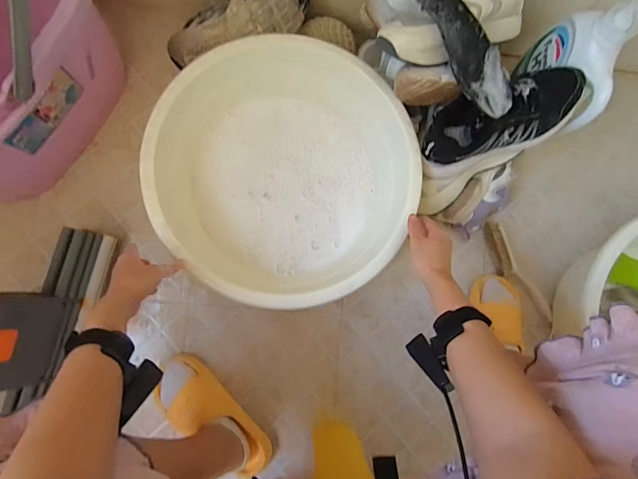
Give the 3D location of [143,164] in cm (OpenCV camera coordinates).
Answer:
(-27.0, -11.5, 56.3)

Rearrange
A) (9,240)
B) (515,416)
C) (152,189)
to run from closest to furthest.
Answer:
(515,416)
(152,189)
(9,240)

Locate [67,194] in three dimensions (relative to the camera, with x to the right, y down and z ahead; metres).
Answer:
(-0.478, -0.086, 0.694)

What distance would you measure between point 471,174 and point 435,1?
0.996 ft

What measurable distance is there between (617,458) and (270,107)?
0.656 m

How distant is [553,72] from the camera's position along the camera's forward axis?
594mm

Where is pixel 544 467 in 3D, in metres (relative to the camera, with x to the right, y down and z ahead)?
(0.179, 0.180, 0.289)

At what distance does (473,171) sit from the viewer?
2.234 ft

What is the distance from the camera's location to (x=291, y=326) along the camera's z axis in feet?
2.409

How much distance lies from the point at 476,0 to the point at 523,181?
0.400 metres

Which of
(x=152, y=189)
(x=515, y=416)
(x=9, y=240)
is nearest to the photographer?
(x=515, y=416)

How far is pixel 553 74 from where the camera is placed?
1.941 feet

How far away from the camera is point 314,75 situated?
644 mm

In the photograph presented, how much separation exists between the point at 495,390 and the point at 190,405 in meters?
0.497

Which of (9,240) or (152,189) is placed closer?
(152,189)

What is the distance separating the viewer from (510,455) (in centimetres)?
31.5

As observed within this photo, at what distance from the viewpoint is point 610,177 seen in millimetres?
811

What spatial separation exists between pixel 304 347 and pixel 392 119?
1.514 feet

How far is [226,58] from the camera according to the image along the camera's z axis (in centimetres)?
59.7

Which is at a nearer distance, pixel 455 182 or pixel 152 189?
pixel 152 189

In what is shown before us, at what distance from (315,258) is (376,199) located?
0.533 feet

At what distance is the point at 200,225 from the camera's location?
65.3 cm

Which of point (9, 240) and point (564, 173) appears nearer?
point (9, 240)
